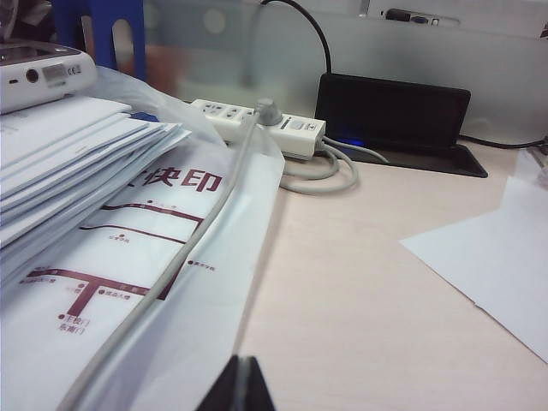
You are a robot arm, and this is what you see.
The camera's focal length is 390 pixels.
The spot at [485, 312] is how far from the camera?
About 31.4 centimetres.
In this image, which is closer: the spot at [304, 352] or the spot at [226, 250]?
The spot at [304, 352].
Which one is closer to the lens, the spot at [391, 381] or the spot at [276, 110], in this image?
The spot at [391, 381].
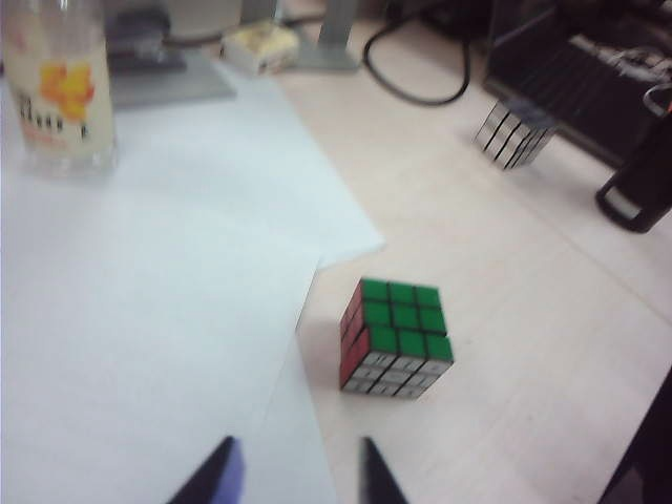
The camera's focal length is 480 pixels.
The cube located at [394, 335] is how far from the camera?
About 29.8 centimetres.
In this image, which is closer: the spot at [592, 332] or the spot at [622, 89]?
The spot at [592, 332].
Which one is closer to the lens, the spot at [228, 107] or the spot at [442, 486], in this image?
The spot at [442, 486].
